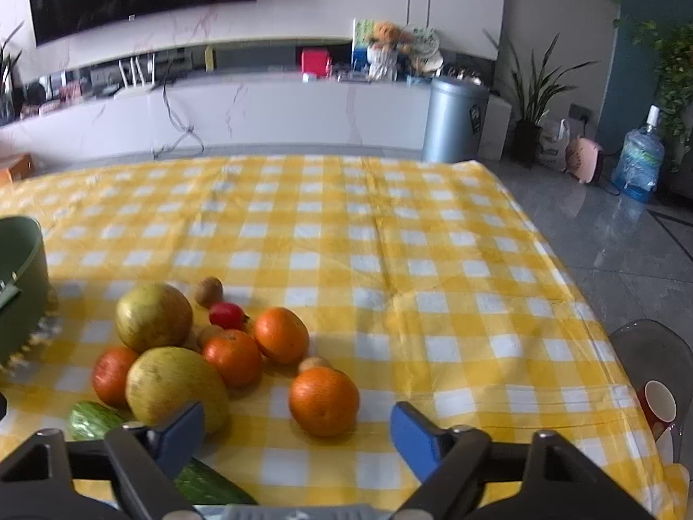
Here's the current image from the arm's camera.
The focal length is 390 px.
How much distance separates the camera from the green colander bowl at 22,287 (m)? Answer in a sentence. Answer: The camera sees the green colander bowl at 22,287 at a depth of 0.281 m.
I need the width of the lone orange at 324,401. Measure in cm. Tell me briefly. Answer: The lone orange at 324,401 has a width of 4.7 cm.
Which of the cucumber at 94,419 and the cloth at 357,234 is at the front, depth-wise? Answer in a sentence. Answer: In the depth comparison of the cucumber at 94,419 and the cloth at 357,234, the closer one is the cucumber.
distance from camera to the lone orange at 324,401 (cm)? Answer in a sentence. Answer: The z-distance from the camera to the lone orange at 324,401 is 24.7 cm.
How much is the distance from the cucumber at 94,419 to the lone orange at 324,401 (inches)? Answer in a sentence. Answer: In the real scene, the cucumber at 94,419 and the lone orange at 324,401 are separated by 6.1 in, point to point.
